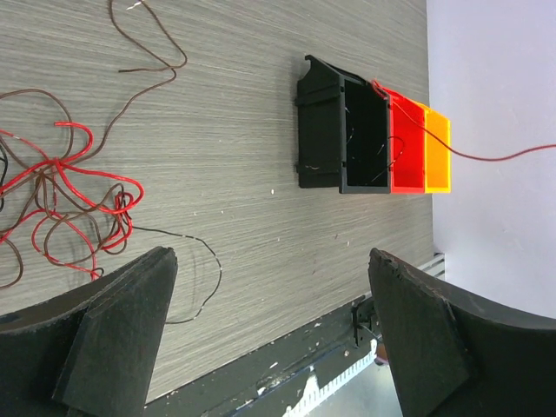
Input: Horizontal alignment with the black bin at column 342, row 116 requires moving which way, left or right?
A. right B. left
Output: A
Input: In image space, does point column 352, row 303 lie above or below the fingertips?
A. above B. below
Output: B
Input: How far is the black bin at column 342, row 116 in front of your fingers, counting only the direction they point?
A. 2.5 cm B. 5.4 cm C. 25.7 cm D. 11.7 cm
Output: C
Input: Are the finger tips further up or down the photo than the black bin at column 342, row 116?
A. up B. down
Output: B
